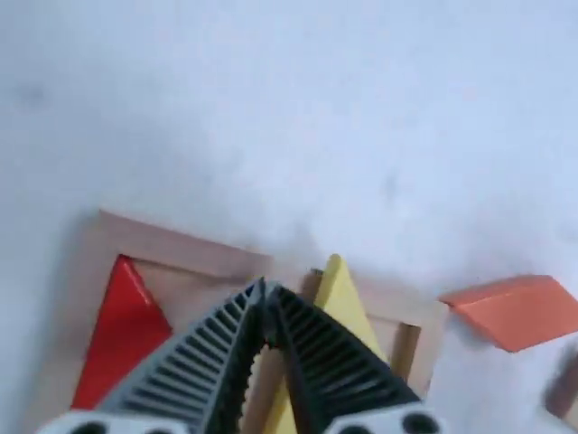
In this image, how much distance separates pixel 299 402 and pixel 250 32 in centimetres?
10.9

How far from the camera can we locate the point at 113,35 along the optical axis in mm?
120

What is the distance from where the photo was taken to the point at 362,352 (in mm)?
92

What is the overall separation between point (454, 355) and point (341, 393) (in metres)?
0.10

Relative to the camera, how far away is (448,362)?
16.2 cm

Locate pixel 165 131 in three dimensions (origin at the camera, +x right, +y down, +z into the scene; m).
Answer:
(-0.038, -0.026, 0.125)

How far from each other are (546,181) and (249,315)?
0.14m

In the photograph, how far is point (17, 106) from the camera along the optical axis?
0.11 metres

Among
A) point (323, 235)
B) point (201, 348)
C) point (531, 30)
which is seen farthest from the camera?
point (531, 30)

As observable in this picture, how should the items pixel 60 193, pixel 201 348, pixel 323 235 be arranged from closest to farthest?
pixel 201 348 < pixel 60 193 < pixel 323 235

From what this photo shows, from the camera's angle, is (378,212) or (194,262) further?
(378,212)

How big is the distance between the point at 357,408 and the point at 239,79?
10.1cm

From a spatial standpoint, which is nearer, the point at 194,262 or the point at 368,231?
the point at 194,262

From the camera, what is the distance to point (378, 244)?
149 mm

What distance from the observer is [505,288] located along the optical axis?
16.0 centimetres

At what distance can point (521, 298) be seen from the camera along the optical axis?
0.16 metres

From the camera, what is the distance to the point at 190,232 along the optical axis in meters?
0.13

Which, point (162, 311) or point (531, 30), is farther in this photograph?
point (531, 30)

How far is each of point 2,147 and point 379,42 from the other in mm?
124

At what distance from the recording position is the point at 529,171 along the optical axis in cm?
16.8

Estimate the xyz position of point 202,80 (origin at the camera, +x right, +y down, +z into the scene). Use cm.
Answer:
(-2.7, -4.3, 12.8)

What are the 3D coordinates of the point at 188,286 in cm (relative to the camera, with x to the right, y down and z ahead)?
(-3.1, 2.1, 12.7)

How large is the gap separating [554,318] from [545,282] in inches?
0.61
